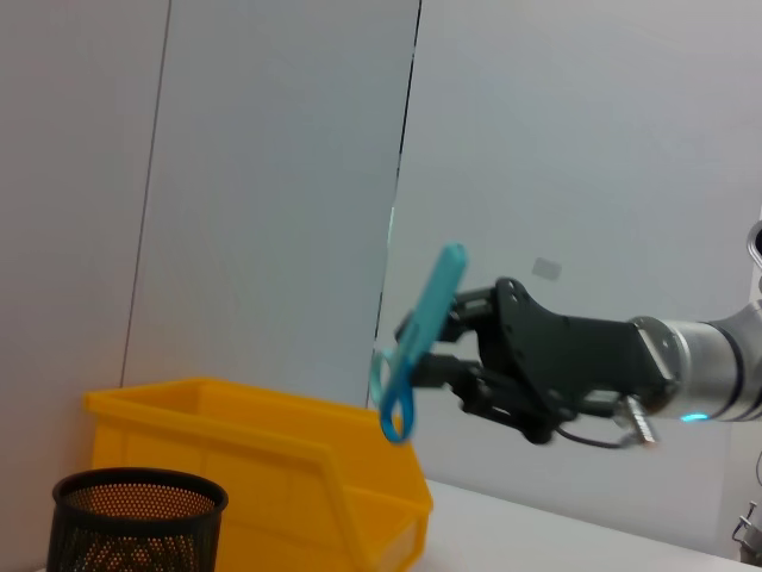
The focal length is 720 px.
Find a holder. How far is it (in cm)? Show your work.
Location: (137, 524)
Opposite edges: (52, 519), (220, 519)
Apparent span = 220 - 52 = 168 px
Real span ≈ 7.5 cm
Distance from the camera = focal length × real span / apparent span = 720 × 7.5 / 168 = 32.1 cm
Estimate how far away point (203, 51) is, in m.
0.571
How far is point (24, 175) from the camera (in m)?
0.448
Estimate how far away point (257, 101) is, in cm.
64.1
